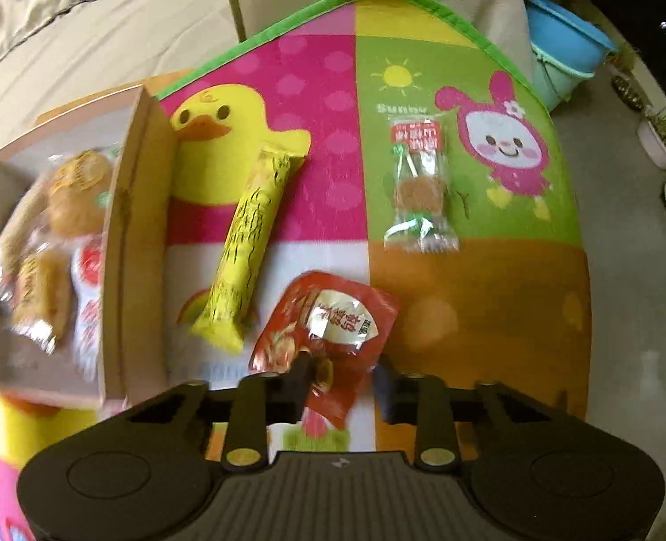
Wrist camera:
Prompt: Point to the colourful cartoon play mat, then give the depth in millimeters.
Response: 491,293, 187 mm

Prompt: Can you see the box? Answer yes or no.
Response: Yes

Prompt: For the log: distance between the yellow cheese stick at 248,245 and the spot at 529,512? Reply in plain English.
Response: Going straight from the yellow cheese stick at 248,245 to the spot at 529,512 covers 176 mm.

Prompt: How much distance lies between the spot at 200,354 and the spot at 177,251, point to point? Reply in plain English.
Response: The distance separating the spot at 200,354 and the spot at 177,251 is roughly 69 mm.

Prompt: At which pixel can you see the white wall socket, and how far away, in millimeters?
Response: I can't answer that: there isn't a white wall socket in the photo.

